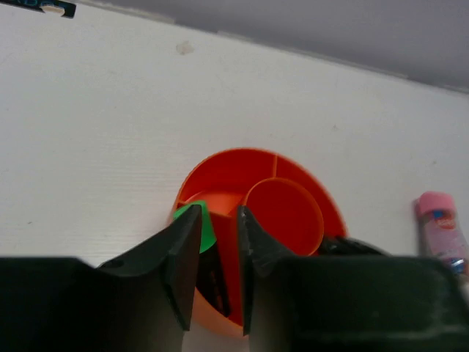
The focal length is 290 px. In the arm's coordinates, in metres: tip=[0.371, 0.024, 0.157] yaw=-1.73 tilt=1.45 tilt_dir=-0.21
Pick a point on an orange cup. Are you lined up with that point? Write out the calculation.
Orange cup: at (286, 209)
Spot straight below the gripper: (168, 277)
Gap right in the image: about 0.073 m
Gap up in the image: about 0.037 m
Image right, in the arm's axes = (cos(yaw), sin(yaw)) = (cos(-1.73), sin(-1.73)) = (-0.159, -0.987)
Image up, in the arm's axes = (-sin(yaw), cos(yaw)) = (0.987, -0.159)
Move = gap right * image right + gap up * image up = 0.073 * (-0.159, -0.987) + 0.037 * (0.987, -0.159) = (0.025, -0.078) m
New position = tip + move = (0.371, 0.024) + (0.025, -0.078) = (0.396, -0.054) m
Length of the move = sqrt(0.025^2 + (-0.078)^2) = 0.082 m
Lined up (within 0.02 m)? 0.082 >= 0.02, so no
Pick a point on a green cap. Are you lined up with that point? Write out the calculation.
Green cap: at (209, 238)
Spot straight below the gripper: (168, 277)
Gap right in the image: about 0.011 m
Gap up in the image: about 0.006 m
Image right, in the arm's axes = (cos(yaw), sin(yaw)) = (cos(-1.73), sin(-1.73)) = (-0.159, -0.987)
Image up, in the arm's axes = (-sin(yaw), cos(yaw)) = (0.987, -0.159)
Move = gap right * image right + gap up * image up = 0.011 * (-0.159, -0.987) + 0.006 * (0.987, -0.159) = (0.004, -0.012) m
New position = tip + move = (0.371, 0.024) + (0.004, -0.012) = (0.375, 0.012) m
Length of the move = sqrt(0.004^2 + (-0.012)^2) = 0.013 m
Lined up (within 0.02 m)? 0.013 < 0.02, so yes
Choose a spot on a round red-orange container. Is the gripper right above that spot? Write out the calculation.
Round red-orange container: at (222, 181)
Spot straight below the gripper: (168, 277)
Gap right in the image: about 0.039 m
Gap up in the image: about 0.091 m
Image right, in the arm's axes = (cos(yaw), sin(yaw)) = (cos(-1.73), sin(-1.73)) = (-0.159, -0.987)
Image up, in the arm's axes = (-sin(yaw), cos(yaw)) = (0.987, -0.159)
Move = gap right * image right + gap up * image up = 0.039 * (-0.159, -0.987) + 0.091 * (0.987, -0.159) = (0.084, -0.053) m
New position = tip + move = (0.371, 0.024) + (0.084, -0.053) = (0.455, -0.029) m
Length of the move = sqrt(0.084^2 + (-0.053)^2) = 0.099 m
Lined up (within 0.02 m)? 0.099 >= 0.02, so no
